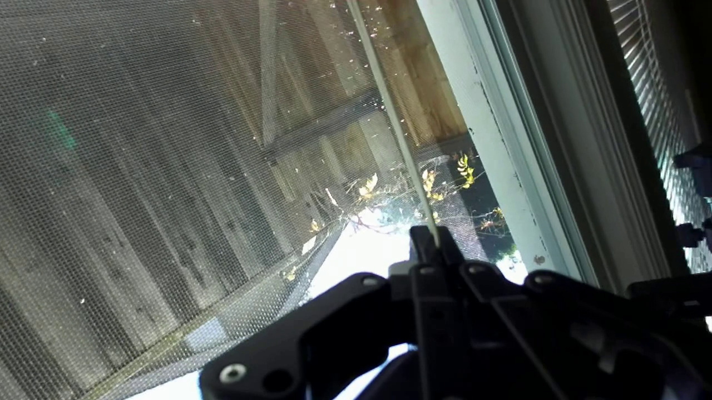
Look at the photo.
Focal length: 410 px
Input: Along the viewing direction, how far away is the spot at (630,255)?
Output: 495 mm.
Input: From where this photo was taken, how far away is the spot at (395,377)?
Output: 86 mm.
Input: Depth reading at the spot at (583,72)?
Output: 446 mm.
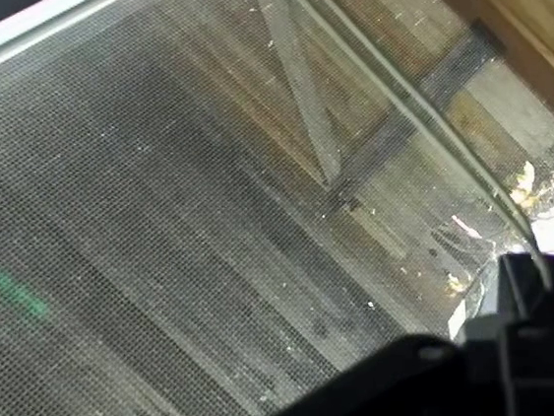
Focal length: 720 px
Input: Along the viewing direction, how far away is the spot at (533,340)?
Output: 119 mm.
Input: From where this photo was taken, how far away is the spot at (67,31)?
Output: 260 mm.
Input: Depth reading at the spot at (78,10)?
Output: 261 mm.
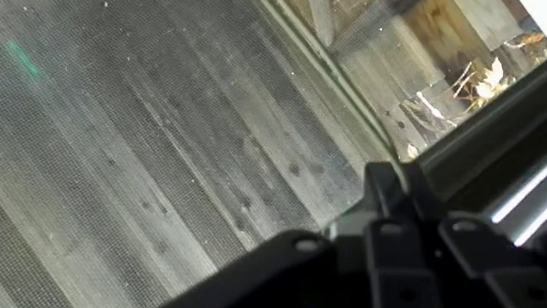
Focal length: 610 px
Input: Along the viewing direction, how far away is the spot at (502,295)?
Output: 98 mm.
Input: From where this photo was taken, how far away is the spot at (541,2)?
Output: 513 mm.
Input: Depth reading at the spot at (408,204)?
Output: 142 mm.
